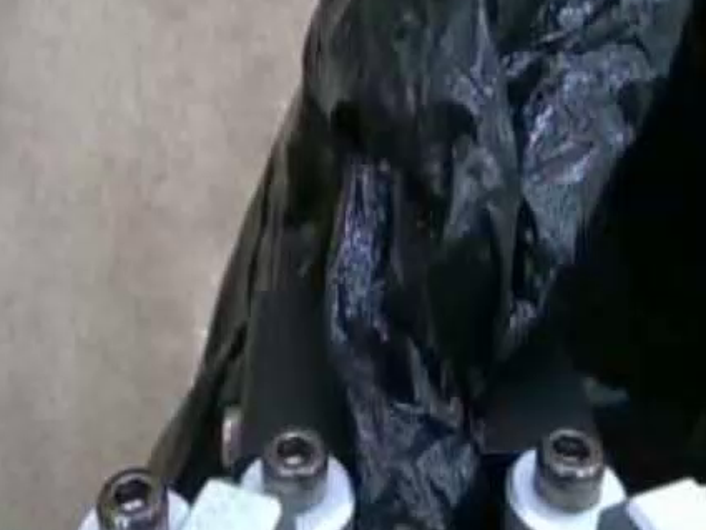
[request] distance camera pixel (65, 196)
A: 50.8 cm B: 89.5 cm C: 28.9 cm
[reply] A
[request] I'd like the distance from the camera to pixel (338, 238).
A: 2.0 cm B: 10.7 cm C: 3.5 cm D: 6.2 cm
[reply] B
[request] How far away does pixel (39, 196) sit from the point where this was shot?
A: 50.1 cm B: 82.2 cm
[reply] A
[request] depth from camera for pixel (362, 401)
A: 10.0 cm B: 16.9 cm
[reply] A
